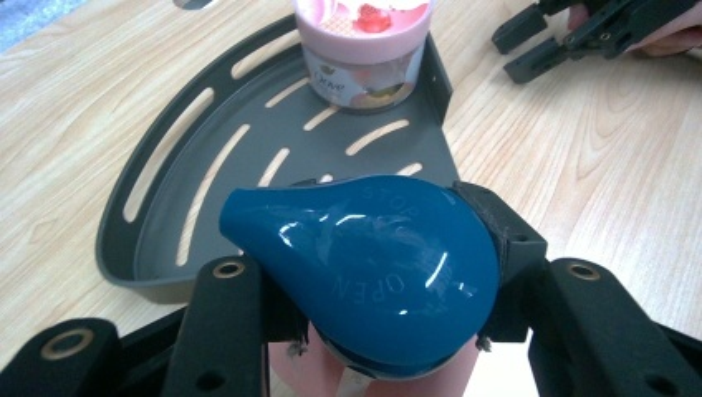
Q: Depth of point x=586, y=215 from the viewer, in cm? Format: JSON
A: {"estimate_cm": 24.1}
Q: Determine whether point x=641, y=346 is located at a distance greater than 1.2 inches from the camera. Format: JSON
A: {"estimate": true}
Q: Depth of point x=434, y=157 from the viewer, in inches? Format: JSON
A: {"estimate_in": 10.4}
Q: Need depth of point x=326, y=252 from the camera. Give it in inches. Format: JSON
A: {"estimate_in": 2.8}
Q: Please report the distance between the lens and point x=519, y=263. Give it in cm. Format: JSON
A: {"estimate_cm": 7.8}
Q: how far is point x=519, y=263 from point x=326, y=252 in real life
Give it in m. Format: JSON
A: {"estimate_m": 0.042}
